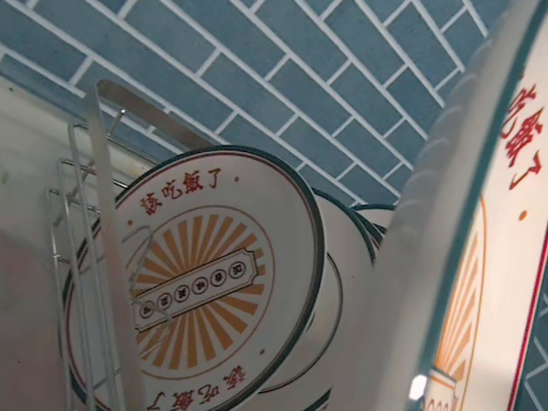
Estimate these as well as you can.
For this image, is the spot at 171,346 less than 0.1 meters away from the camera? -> nope
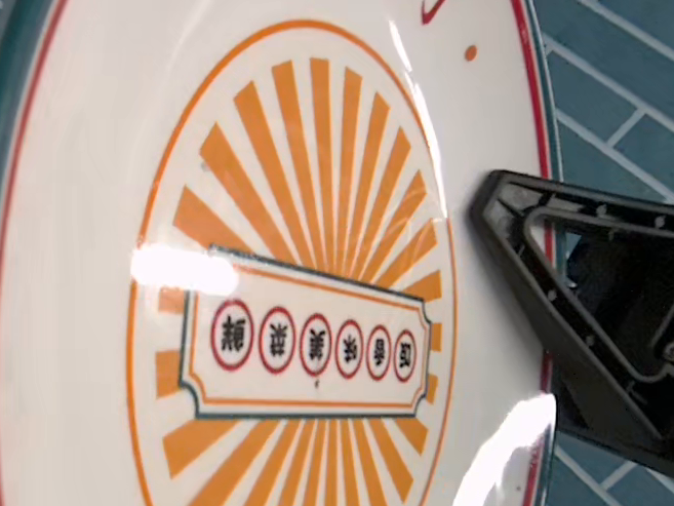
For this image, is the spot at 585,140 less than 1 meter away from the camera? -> yep
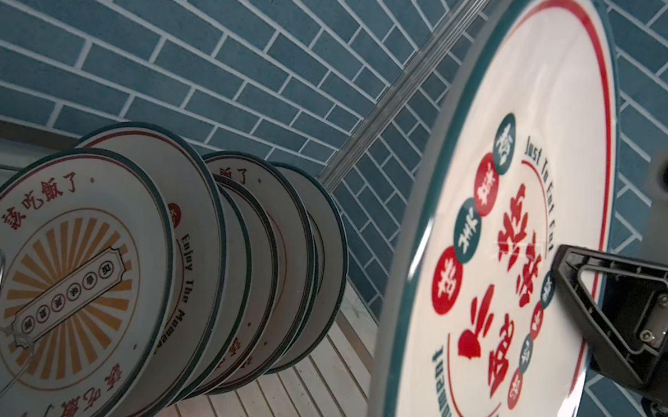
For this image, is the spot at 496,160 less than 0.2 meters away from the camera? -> yep
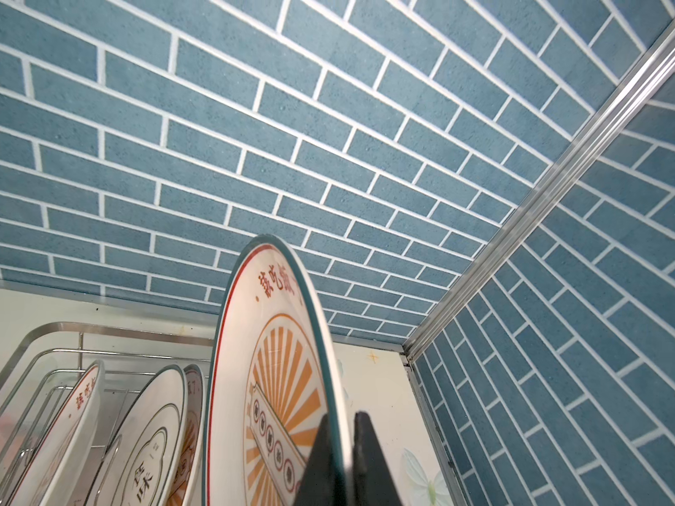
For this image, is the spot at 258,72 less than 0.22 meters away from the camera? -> nope
